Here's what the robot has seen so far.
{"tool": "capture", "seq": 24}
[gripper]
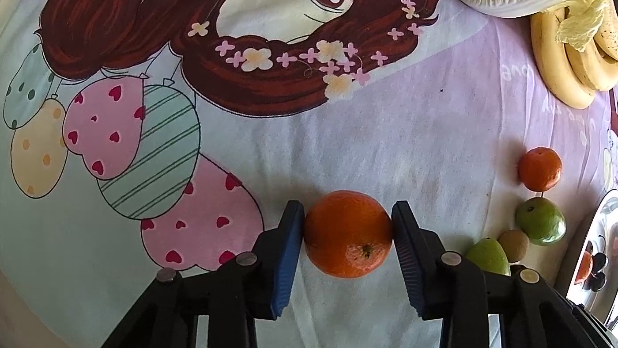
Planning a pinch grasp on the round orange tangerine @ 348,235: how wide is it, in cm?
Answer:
about 3.7 cm
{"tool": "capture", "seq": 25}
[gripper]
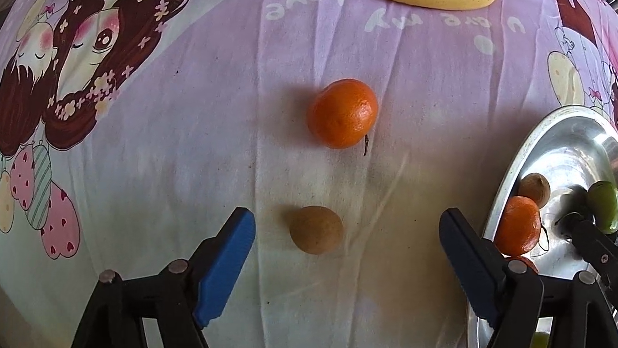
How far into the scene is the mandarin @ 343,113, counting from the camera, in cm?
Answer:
about 12.5 cm
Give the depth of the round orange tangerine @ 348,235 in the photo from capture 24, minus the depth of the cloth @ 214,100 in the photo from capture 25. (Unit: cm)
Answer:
-4.4 cm
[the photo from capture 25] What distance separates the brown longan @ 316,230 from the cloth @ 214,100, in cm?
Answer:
about 9.3 cm
